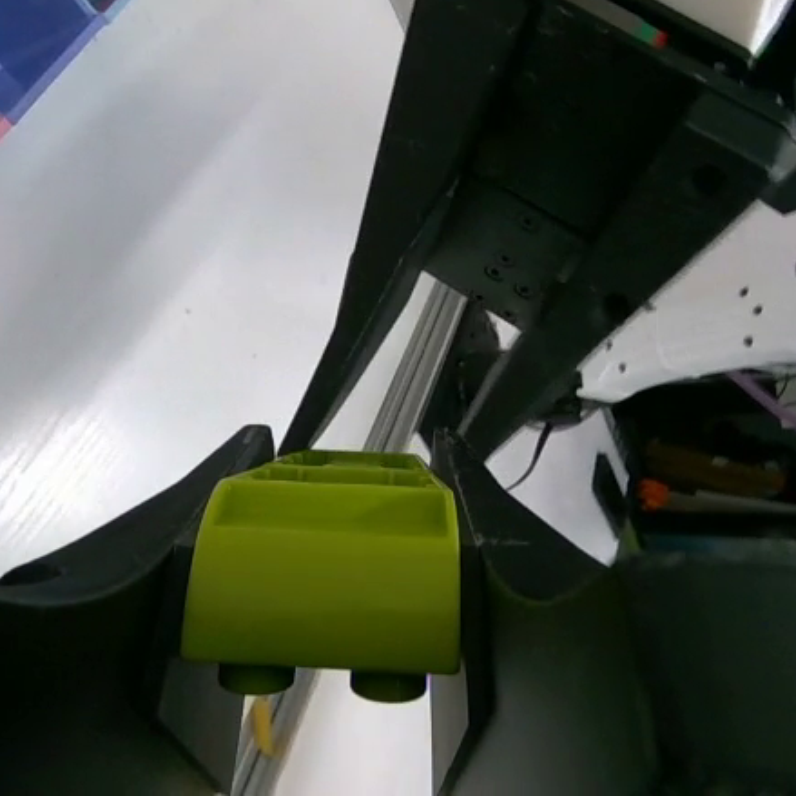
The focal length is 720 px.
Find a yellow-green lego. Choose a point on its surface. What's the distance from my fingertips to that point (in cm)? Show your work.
Where the fingertips would meet: at (337, 447), depth: about 14.9 cm
Yellow-green lego: at (327, 550), depth: about 8.4 cm
Ahead = object depth - fingertip depth = 8.4 - 14.9 = -6.5 cm
Right of the fingertips: about 0.1 cm
Down from the fingertips: about 0.5 cm
Straight-line distance = sqrt(ahead^2 + right^2 + down^2) = sqrt((-6.5)^2 + 0.1^2 + 0.5^2) = 6.5 cm
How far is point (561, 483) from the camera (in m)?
0.950
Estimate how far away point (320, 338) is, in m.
0.539
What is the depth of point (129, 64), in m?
0.411
